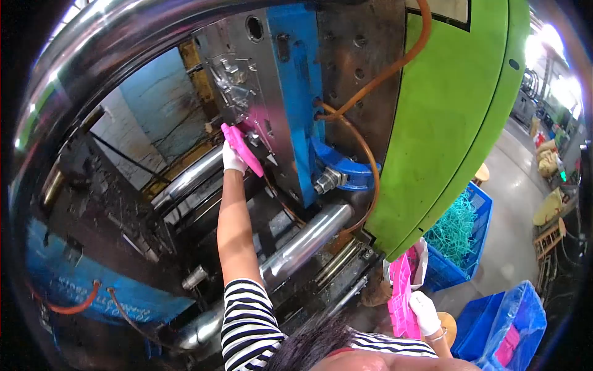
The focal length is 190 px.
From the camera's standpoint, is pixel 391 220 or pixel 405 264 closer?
pixel 405 264

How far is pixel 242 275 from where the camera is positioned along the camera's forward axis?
31.1 cm

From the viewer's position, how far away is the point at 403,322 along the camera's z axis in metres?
0.308

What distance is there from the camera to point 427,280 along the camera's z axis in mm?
1141

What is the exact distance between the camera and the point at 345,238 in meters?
0.717

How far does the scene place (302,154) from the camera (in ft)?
1.437

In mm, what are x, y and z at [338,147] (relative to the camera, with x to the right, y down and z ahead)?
(85, -98, 442)

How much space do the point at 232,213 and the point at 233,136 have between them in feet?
0.734

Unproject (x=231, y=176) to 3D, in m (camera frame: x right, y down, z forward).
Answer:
(-0.185, -0.034, 0.480)

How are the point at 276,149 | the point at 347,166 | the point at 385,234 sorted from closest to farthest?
the point at 347,166 < the point at 276,149 < the point at 385,234

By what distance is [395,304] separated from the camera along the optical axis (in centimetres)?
31.5

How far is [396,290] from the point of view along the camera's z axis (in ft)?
1.128

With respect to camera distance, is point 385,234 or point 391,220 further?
point 385,234

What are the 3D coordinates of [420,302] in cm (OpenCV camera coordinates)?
(29.1, 27.8, 34.0)

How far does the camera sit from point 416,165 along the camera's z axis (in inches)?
11.65

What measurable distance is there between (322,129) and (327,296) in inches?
21.27

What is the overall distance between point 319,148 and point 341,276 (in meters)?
0.467

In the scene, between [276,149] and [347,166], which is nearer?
[347,166]

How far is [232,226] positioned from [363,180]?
0.952 feet

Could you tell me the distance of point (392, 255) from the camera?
0.570 meters

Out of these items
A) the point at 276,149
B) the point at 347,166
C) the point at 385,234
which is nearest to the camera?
the point at 347,166

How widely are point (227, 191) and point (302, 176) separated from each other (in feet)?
0.628

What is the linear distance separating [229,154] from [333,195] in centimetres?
34.0
